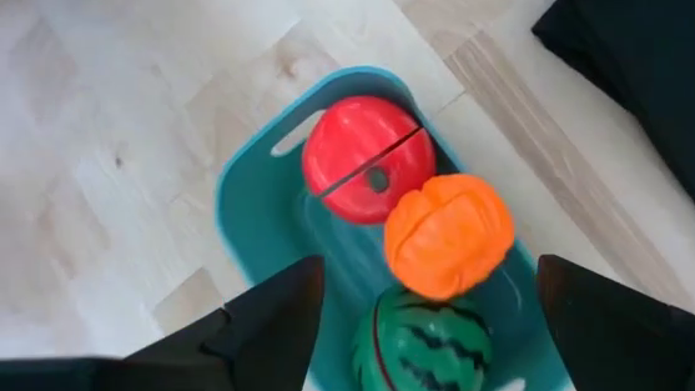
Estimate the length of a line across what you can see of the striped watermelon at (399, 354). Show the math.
True span: about 5.6 cm
Endpoints: (353, 344), (485, 375)
Span in the image = sqrt((485 - 353)^2 + (375 - 344)^2) = 136 px
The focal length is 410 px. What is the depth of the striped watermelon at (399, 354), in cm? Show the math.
Depth = focal length * true span / span in the image = 410 * 5.6 / 136 = 16.9 cm
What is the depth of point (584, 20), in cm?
17.8
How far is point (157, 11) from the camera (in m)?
0.262
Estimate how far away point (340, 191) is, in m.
0.168
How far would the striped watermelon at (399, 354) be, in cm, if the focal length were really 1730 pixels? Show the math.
Depth = focal length * true span / span in the image = 1730 * 5.6 / 136 = 71.2 cm
